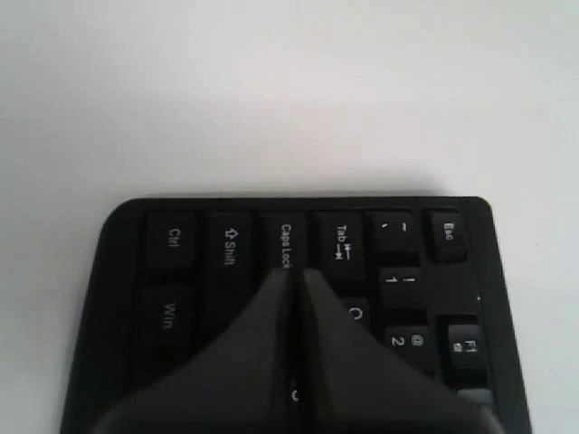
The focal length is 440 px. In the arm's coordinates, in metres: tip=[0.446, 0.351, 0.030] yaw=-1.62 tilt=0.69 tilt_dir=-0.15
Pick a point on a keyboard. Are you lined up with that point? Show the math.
Keyboard: pixel (411, 264)
Spot straight below the gripper: (280, 330)
Gap right in the image ≈ 0.042 m
Gap up in the image ≈ 0.022 m
Image right, in the arm's axes = (cos(yaw), sin(yaw)) = (cos(-1.62), sin(-1.62)) = (-0.049, -0.999)
Image up, in the arm's axes = (-sin(yaw), cos(yaw)) = (0.999, -0.049)
Move = gap right × image right + gap up × image up = 0.042 × (-0.049, -0.999) + 0.022 × (0.999, -0.049) = (0.020, -0.043) m
New position = tip + move = (0.446, 0.351) + (0.020, -0.043) = (0.466, 0.308) m
Length of the move = √(0.020² + (-0.043)²) = 0.047 m
Lined up (within 0.02 m)? 0.047 ≥ 0.02, so no
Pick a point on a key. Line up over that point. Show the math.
Key: pixel (169, 234)
Spot straight below the gripper: (280, 330)
Gap right in the image ≈ -0.039 m
Gap up in the image ≈ 0.029 m
Image right, in the arm's axes = (cos(yaw), sin(yaw)) = (cos(-1.62), sin(-1.62)) = (-0.049, -0.999)
Image up, in the arm's axes = (-sin(yaw), cos(yaw)) = (0.999, -0.049)
Move = gap right × image right + gap up × image up = -0.039 × (-0.049, -0.999) + 0.029 × (0.999, -0.049) = (0.031, 0.038) m
New position = tip + move = (0.446, 0.351) + (0.031, 0.038) = (0.477, 0.389) m
Length of the move = √(0.031² + 0.038²) = 0.049 m
Lined up already (within 0.02 m)? 0.049 ≥ 0.02, so no
